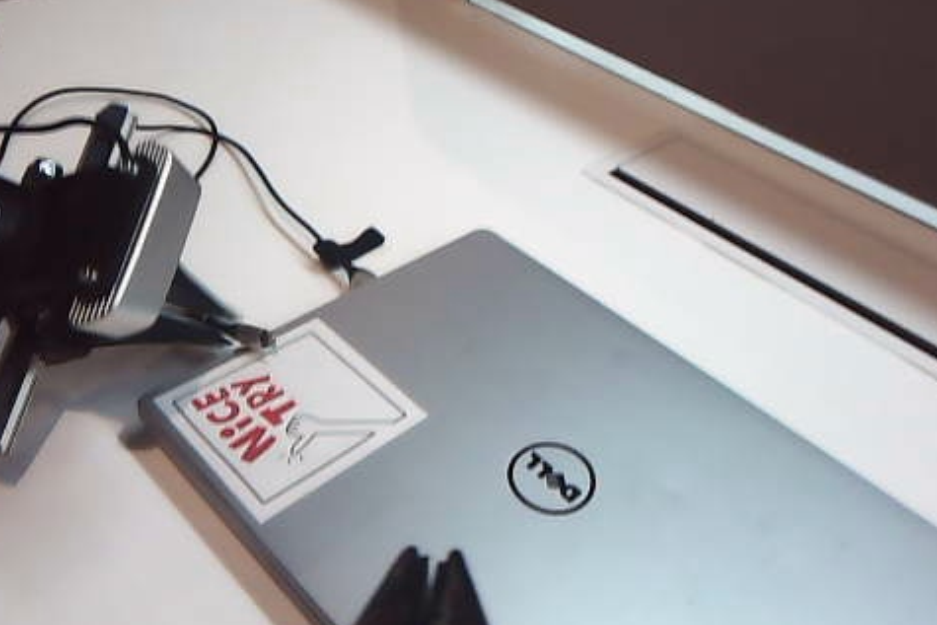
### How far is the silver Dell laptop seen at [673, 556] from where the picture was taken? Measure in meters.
roughly 0.382m

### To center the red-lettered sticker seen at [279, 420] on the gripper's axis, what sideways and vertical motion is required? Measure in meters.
left 0.108m, then down 0.208m

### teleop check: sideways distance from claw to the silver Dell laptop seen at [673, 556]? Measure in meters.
right 0.070m

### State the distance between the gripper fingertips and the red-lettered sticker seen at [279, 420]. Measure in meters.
roughly 0.341m

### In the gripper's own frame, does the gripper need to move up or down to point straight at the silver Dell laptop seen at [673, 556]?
down

